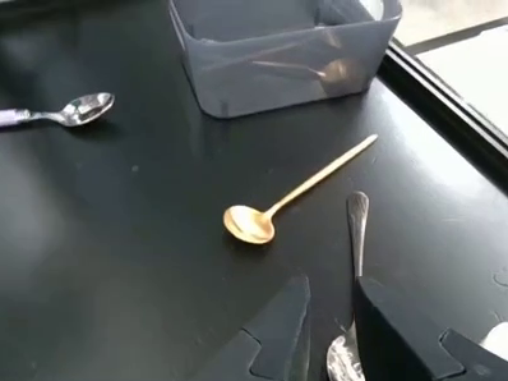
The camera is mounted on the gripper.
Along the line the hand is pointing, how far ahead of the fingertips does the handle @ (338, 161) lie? around 27 cm
